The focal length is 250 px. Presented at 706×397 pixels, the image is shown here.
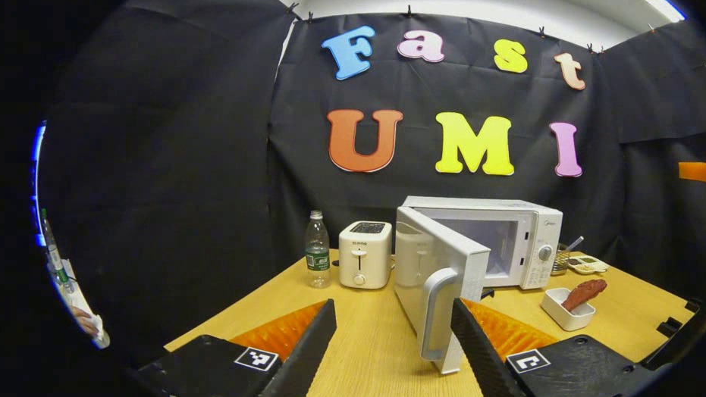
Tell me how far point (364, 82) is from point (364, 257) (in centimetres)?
82.0

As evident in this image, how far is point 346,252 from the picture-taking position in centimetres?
55.6

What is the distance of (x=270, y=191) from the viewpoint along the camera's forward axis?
3.211ft

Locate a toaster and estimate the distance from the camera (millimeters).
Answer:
(365, 264), 547 millimeters

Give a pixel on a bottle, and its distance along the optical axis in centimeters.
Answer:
(316, 249), 55.7 centimeters

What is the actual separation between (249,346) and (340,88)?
3.485ft

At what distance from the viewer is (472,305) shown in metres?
0.123

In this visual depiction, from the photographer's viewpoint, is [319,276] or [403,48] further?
[403,48]

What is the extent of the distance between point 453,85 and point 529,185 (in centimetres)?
58.9

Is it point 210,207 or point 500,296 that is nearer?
point 500,296

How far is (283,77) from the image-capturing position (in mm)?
936

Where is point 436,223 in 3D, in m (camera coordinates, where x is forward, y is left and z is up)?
(0.346, -0.124, -0.044)

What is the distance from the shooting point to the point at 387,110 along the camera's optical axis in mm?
924

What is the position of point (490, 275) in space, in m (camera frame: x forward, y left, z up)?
(0.512, -0.338, -0.226)

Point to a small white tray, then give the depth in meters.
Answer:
[560, 314], 0.287 meters

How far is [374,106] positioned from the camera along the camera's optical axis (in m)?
0.935

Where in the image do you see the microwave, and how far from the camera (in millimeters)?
(504, 242), 530 millimeters

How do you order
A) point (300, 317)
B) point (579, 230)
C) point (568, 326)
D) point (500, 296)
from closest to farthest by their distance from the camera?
point (300, 317)
point (568, 326)
point (500, 296)
point (579, 230)

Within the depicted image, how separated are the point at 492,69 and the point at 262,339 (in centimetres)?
123.4

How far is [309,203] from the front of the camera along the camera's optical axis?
3.185ft

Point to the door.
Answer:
(443,284)

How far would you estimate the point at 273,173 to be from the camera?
970mm
